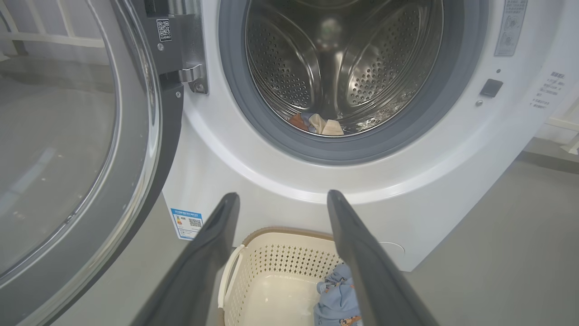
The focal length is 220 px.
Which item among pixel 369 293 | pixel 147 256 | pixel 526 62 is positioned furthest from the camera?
pixel 147 256

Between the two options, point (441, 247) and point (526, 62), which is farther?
point (441, 247)

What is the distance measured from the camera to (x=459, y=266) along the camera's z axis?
1.859 ft

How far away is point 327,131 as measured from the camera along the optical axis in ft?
1.504

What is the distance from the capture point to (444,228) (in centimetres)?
42.5

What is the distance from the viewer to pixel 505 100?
0.281m

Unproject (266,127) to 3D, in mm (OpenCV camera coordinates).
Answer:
(-34, -44, 342)

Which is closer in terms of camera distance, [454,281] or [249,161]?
[249,161]

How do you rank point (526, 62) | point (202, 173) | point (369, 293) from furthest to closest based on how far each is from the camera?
point (202, 173)
point (526, 62)
point (369, 293)

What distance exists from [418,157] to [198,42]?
35.2cm

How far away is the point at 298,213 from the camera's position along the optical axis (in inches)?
16.98

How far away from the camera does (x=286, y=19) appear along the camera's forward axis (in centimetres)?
48.7

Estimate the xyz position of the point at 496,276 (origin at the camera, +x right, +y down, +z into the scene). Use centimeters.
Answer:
(54.1, 31.1, 55.2)

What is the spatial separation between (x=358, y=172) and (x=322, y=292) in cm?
24.2

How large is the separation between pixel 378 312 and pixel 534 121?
388mm

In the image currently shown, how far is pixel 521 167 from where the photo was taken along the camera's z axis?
100.1 centimetres

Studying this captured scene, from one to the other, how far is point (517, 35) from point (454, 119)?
0.115 metres

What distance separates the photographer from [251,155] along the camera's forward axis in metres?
0.374

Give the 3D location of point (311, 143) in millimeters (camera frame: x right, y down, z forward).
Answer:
(38, -22, 369)

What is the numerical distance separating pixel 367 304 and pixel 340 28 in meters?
0.572

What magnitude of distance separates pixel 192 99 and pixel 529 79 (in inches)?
17.09

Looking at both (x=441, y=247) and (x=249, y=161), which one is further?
(x=441, y=247)

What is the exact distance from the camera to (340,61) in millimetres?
557
